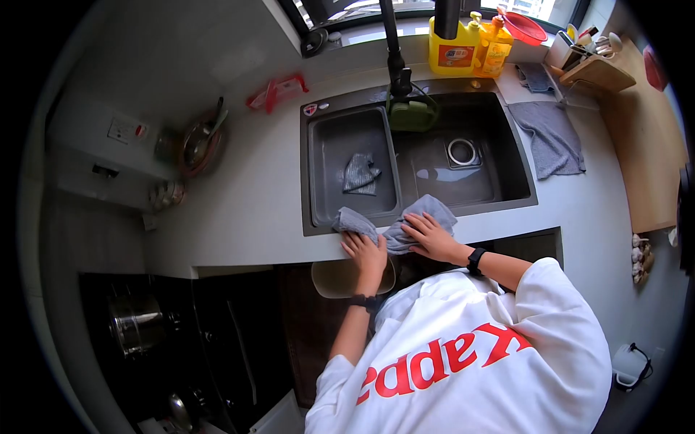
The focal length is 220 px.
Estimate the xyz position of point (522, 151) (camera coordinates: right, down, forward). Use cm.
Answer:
(47.8, -19.7, 48.3)

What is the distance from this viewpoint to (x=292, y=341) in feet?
4.32

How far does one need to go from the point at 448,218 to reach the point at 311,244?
0.36m

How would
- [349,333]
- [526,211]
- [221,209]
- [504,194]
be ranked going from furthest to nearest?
[221,209] → [504,194] → [526,211] → [349,333]

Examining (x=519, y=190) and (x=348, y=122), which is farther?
(x=348, y=122)

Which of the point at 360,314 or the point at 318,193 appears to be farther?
the point at 318,193

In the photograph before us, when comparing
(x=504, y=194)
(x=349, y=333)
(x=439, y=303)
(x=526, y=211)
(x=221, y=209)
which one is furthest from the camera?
(x=221, y=209)

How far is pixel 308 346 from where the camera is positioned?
135.7 cm

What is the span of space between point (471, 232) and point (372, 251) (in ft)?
0.82

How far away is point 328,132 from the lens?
28.27 inches

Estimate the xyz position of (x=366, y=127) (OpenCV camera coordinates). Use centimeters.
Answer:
(4.0, -31.0, 70.0)

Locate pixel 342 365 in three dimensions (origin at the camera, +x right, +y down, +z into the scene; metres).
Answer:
(-0.023, 0.257, 0.335)

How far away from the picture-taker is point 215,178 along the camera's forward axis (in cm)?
72.3

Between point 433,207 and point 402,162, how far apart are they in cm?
27.5

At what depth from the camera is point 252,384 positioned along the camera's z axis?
793 mm

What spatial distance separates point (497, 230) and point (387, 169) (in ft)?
1.17

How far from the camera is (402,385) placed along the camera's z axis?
0.651 ft

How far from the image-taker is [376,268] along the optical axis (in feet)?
1.59

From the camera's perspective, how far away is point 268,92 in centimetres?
62.9

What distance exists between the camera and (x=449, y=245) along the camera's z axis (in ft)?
1.51

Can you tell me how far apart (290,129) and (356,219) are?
0.38 m

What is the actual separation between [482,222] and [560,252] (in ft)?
0.94

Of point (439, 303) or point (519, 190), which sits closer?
point (439, 303)
